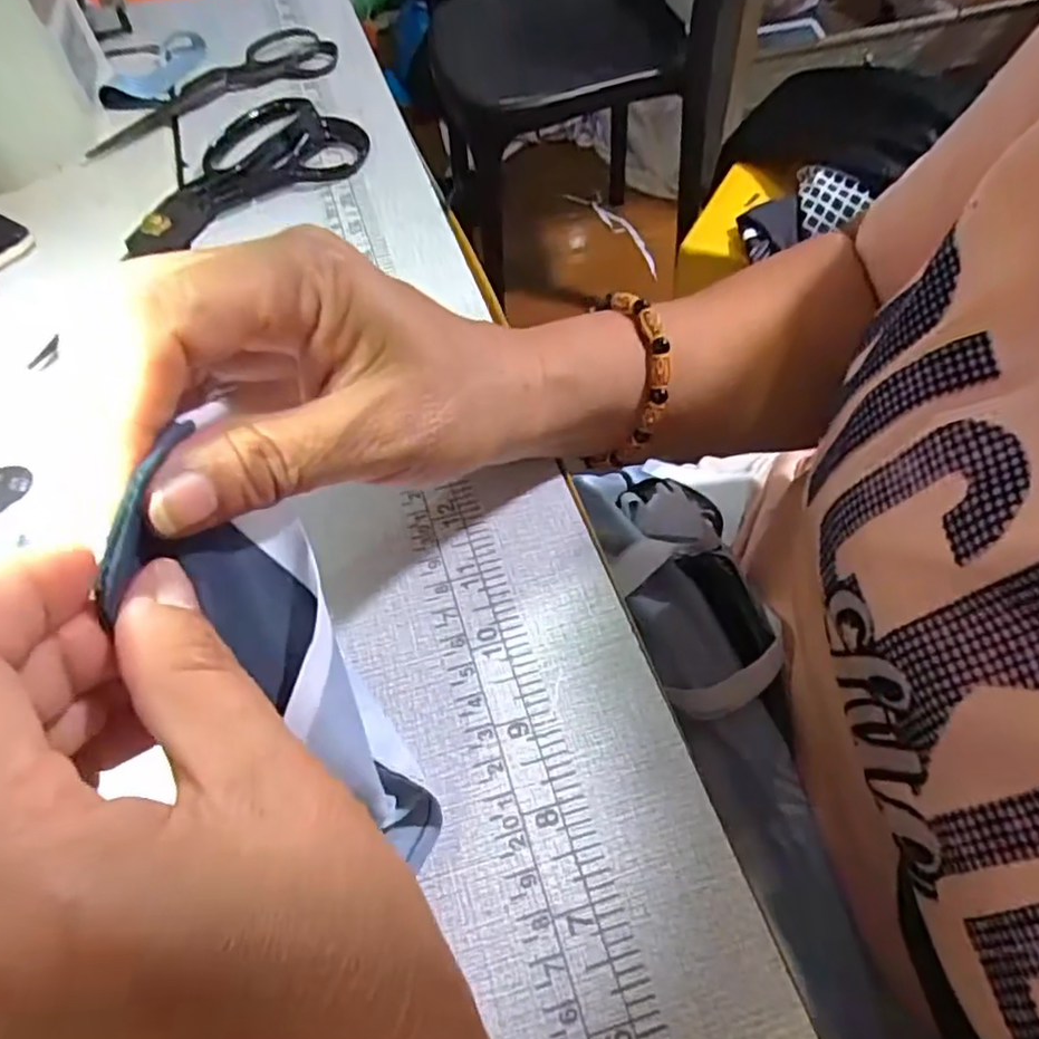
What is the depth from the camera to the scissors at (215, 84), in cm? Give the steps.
Opposite edges: (95, 146), (335, 68)
Actual span parallel to the image plane ≈ 14.5 cm
Span in pixels = √((335 − 95)² + (146 − 68)²) = 252 px
Focal length ≈ 700 px
Depth = focal length × actual span ÷ span in pixels = 700 × 14.5 ÷ 252 = 40.3 cm
